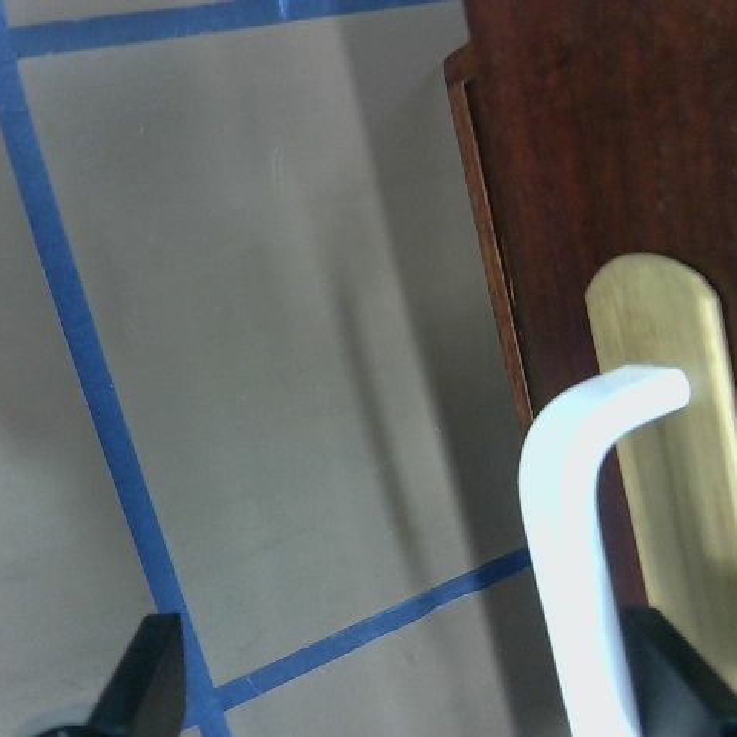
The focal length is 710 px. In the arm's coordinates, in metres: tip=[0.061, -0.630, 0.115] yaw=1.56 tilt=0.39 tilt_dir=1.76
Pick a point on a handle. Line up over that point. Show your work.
Handle: at (571, 436)
Where the gripper would land: (259, 514)
Error right in the image ≈ 0.022 m
Error up in the image ≈ 0.045 m
Image right, in the arm's axes = (cos(yaw), sin(yaw)) = (cos(1.56), sin(1.56)) = (0.011, 1.000)
Image up, in the arm's axes = (-sin(yaw), cos(yaw)) = (-1.000, 0.011)
Move = error right * image right + error up * image up = 0.022 * (0.011, 1.000) + 0.045 * (-1.000, 0.011) = (-0.045, 0.022) m
New position = tip + move = (0.061, -0.630) + (-0.045, 0.022) = (0.016, -0.608) m
Length of the move = sqrt((-0.045)^2 + 0.022^2) = 0.050 m
Lined up already (within 0.02 m)? 0.050 >= 0.02, so no
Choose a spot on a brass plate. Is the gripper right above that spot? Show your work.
Brass plate: at (653, 310)
Where the gripper would land: (259, 514)
Error right in the image ≈ 0.046 m
Error up in the image ≈ 0.070 m
Image right, in the arm's axes = (cos(yaw), sin(yaw)) = (cos(1.56), sin(1.56)) = (0.011, 1.000)
Image up, in the arm's axes = (-sin(yaw), cos(yaw)) = (-1.000, 0.011)
Move = error right * image right + error up * image up = 0.046 * (0.011, 1.000) + 0.070 * (-1.000, 0.011) = (-0.069, 0.047) m
New position = tip + move = (0.061, -0.630) + (-0.069, 0.047) = (-0.008, -0.583) m
Length of the move = sqrt((-0.069)^2 + 0.047^2) = 0.083 m
Lined up (within 0.02 m)? 0.083 >= 0.02, so no
